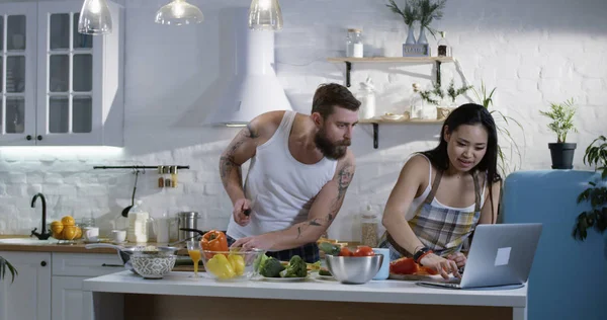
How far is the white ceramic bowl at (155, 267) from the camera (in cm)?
292.0
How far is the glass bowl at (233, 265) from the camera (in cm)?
288.9
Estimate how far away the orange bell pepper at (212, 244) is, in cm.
300.6
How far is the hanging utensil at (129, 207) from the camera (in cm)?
601.8
